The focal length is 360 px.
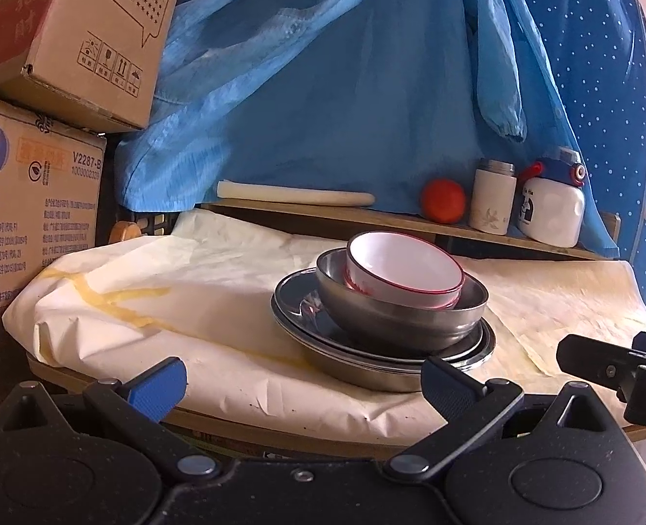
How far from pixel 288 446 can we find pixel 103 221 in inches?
13.19

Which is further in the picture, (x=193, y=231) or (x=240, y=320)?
(x=193, y=231)

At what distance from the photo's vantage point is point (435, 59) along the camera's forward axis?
0.492 meters

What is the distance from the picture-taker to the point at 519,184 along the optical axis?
0.542m

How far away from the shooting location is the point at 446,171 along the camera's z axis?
54.2 centimetres

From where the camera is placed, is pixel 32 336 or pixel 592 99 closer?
pixel 32 336

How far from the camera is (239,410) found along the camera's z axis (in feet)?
0.533

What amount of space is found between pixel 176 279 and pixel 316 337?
0.586 ft

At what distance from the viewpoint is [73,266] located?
9.28 inches

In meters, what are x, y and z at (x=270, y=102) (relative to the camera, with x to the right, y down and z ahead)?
(-0.078, -0.246, 0.514)

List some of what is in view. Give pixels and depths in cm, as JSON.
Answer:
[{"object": "steel bowl", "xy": [397, 315], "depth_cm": 20.8}, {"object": "paper-covered table", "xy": [154, 287], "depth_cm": 28.0}]

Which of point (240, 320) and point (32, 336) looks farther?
point (240, 320)

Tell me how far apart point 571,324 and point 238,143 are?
516mm

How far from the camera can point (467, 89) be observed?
1.587ft

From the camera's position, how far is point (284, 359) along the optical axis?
227 mm

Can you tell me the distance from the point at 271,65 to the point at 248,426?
1.415 ft

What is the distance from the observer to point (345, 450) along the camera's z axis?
0.163 m

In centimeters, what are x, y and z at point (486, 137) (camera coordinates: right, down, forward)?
(26.4, -20.0, 51.6)
